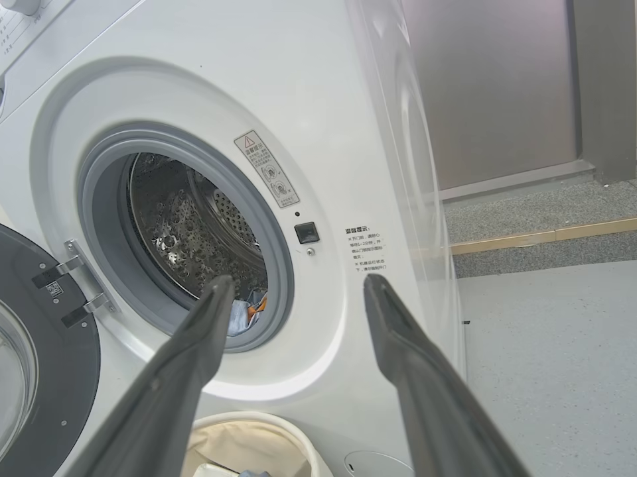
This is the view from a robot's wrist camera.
Distance of the surface at 152,220 from the lens?
Answer: 55.1 cm
Distance from the surface at 235,414 to the surface at 115,163?
Answer: 42.0 cm
Need to know the nearer one: the surface at 180,136 or the surface at 235,414.
Answer: the surface at 180,136
Checking: how far is the surface at 115,163 from my camera right now?
Answer: 40.7 cm
Which is at a greater distance from the camera, the surface at 15,325 or the surface at 531,217?
Answer: the surface at 531,217
How far is the surface at 152,220 located from the surface at 180,136?
Answer: 26.6 cm
How far is the surface at 101,28 from where the picture was taken?
Answer: 29.1 cm
Compute the norm of the vector from the surface at 101,28 to the surface at 531,217.
Answer: 105.4 cm
